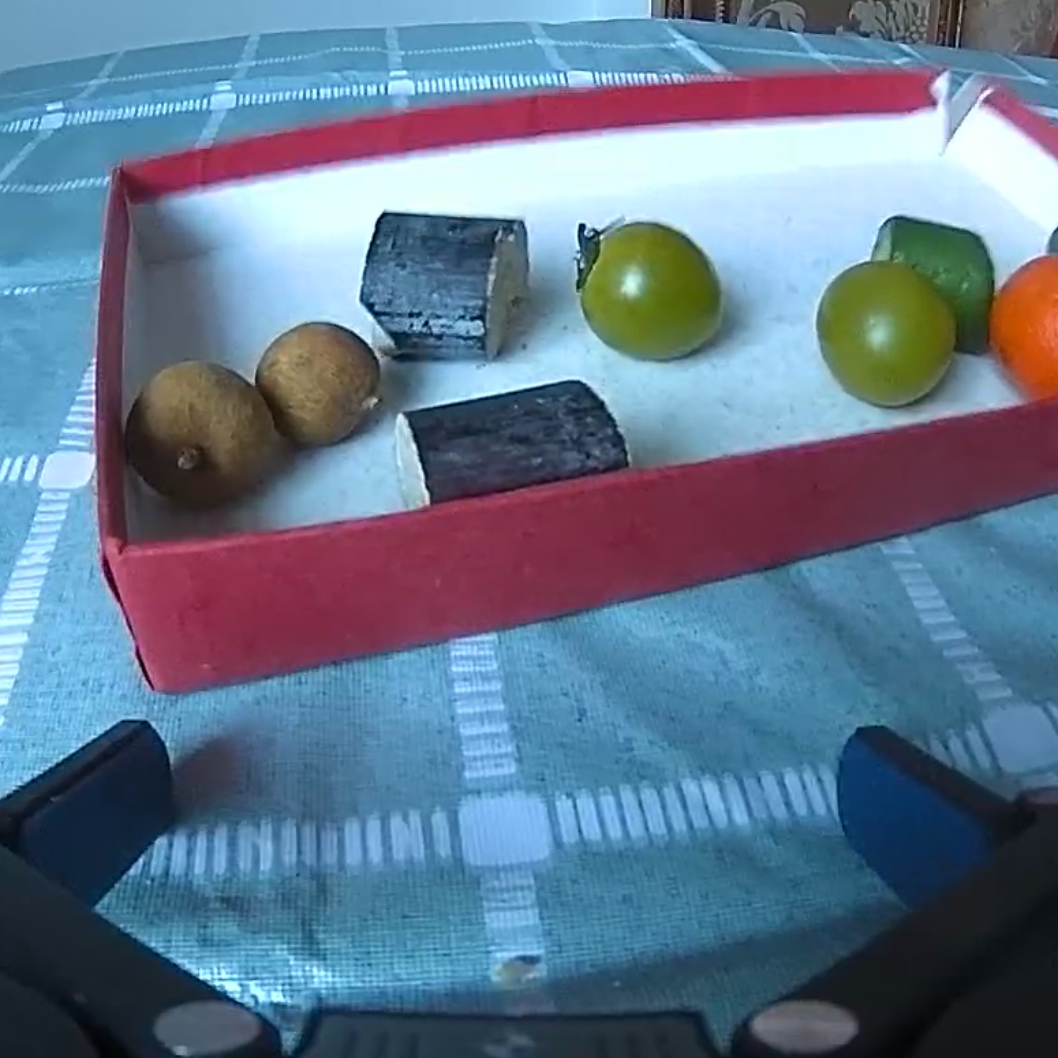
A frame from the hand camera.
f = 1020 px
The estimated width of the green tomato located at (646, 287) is 3.3cm.
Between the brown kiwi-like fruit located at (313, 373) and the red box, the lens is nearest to the brown kiwi-like fruit.
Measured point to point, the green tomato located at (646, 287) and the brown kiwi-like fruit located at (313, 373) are 7.8cm apart.
